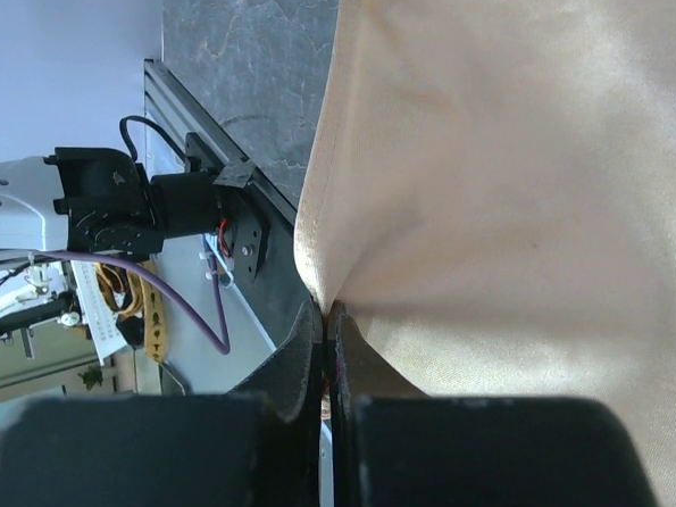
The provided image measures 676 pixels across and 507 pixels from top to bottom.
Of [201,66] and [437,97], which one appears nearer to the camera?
[437,97]

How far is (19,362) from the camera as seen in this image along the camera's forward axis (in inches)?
189.42

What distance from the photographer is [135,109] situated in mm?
666

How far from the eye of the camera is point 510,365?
174 millimetres

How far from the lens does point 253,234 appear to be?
15.54 inches

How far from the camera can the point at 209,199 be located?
0.421 m

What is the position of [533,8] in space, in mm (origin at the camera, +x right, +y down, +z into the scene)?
(72, -90, 161)

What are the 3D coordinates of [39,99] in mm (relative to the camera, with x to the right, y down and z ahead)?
(-404, -208, 589)

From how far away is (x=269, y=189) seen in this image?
0.381 m

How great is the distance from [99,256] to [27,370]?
5779mm

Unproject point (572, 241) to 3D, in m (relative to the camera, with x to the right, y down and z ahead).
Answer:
(0.081, -0.004, 0.154)

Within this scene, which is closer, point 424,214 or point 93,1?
point 424,214

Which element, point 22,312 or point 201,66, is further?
point 22,312

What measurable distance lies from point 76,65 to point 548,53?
2.082ft

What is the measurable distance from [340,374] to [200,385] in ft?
2.091

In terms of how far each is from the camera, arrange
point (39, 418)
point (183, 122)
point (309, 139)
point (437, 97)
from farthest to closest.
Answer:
1. point (183, 122)
2. point (309, 139)
3. point (437, 97)
4. point (39, 418)

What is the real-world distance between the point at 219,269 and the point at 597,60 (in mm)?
428

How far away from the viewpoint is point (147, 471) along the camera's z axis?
1.23 inches

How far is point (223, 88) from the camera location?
0.420m

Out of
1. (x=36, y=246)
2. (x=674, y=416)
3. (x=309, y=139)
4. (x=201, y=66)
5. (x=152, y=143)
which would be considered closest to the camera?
(x=674, y=416)

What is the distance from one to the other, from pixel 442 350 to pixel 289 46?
0.792ft

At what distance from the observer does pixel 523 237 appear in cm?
16.4
